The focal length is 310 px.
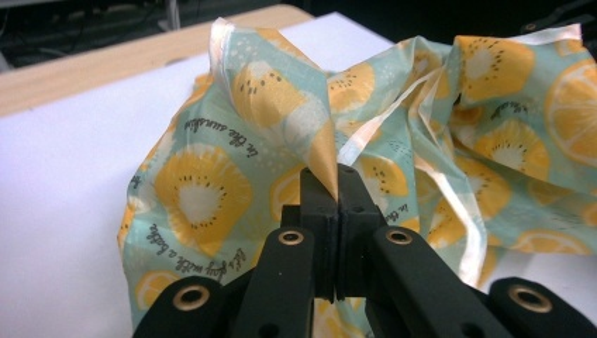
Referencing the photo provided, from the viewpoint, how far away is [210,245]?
0.495 ft

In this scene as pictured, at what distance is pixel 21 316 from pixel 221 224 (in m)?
0.111

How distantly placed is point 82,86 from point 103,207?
0.159 metres

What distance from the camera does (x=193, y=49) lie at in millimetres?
361

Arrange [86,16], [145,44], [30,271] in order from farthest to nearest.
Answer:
[86,16]
[145,44]
[30,271]

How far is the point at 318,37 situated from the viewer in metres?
0.390

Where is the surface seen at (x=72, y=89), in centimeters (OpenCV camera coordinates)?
(-21.3, -7.5, 28.5)

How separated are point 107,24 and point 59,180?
1846mm

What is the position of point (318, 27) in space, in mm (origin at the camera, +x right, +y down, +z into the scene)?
(27, -189, 407)

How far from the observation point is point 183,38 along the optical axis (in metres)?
0.379

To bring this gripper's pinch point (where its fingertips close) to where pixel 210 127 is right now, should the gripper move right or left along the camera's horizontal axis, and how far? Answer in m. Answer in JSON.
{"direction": "left", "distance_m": 0.047}

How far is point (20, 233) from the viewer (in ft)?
0.583

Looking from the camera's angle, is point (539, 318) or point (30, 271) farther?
point (30, 271)

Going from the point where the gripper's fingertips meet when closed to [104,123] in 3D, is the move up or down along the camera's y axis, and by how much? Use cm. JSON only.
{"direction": "up", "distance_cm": 4.5}

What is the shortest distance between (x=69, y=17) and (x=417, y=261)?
2.173m

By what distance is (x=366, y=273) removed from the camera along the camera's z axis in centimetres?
7.7

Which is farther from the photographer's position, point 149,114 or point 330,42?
point 330,42

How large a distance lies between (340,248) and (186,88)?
266 mm

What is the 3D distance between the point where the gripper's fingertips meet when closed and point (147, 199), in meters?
0.087

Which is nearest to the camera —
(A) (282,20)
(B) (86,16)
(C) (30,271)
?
(C) (30,271)

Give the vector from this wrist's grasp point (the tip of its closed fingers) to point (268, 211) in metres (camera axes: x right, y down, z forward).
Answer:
(-0.024, 0.012, 0.030)

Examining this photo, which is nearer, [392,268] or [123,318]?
[392,268]

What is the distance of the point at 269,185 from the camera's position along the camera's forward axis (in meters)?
0.138

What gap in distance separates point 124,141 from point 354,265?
22.7 centimetres

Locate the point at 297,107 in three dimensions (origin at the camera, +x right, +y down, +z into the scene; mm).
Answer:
(0, -20, 101)

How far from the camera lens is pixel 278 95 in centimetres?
10.7

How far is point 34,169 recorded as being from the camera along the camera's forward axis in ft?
0.689
